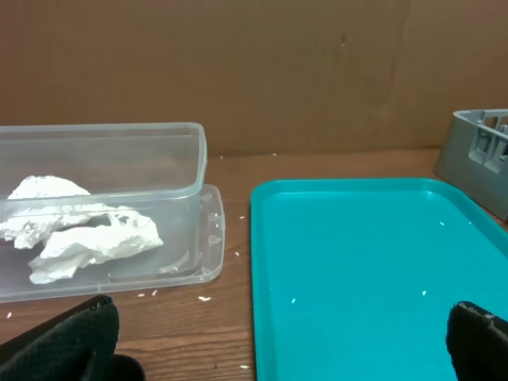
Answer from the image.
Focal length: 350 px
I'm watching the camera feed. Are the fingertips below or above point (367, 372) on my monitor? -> above
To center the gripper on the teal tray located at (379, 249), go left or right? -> right
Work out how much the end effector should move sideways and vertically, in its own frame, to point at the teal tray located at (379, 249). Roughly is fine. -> 109 millimetres to the right; 160 millimetres down
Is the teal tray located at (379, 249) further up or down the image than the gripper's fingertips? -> up
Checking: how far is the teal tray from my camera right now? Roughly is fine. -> approximately 396 millimetres
